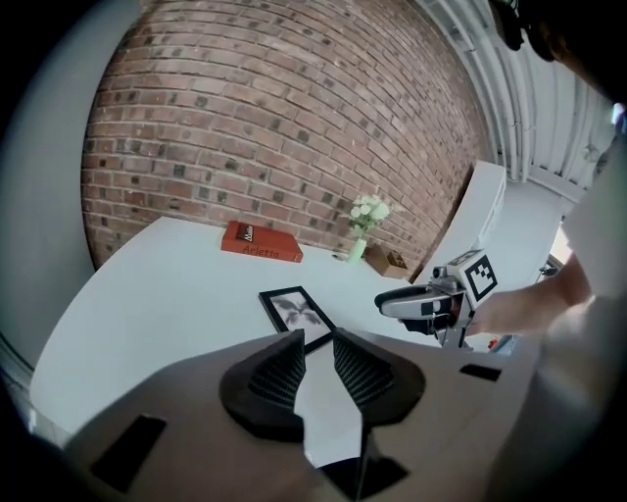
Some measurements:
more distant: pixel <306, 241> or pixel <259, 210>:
pixel <306, 241>
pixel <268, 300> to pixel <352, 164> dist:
59.3 cm
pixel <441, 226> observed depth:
106.7 cm
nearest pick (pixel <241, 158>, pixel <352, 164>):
pixel <241, 158>
